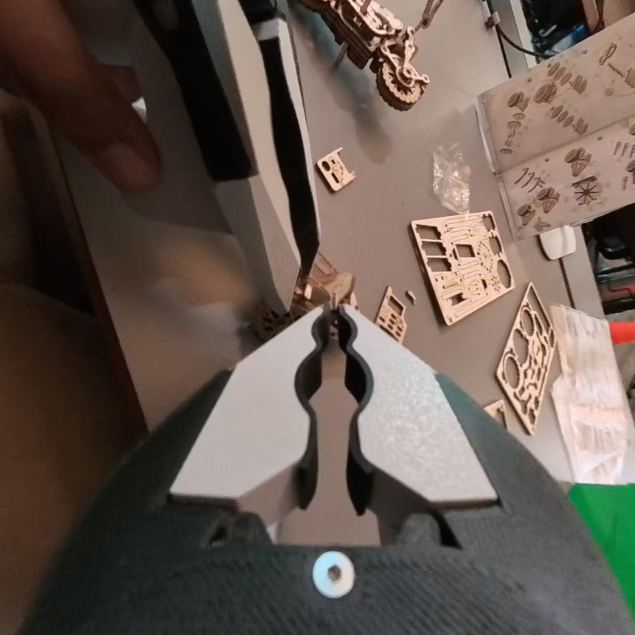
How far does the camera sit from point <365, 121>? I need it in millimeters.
274
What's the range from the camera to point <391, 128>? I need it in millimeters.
293
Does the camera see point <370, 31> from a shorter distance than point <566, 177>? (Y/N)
Y
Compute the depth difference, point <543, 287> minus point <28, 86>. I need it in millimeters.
348
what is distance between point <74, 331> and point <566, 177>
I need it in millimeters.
484
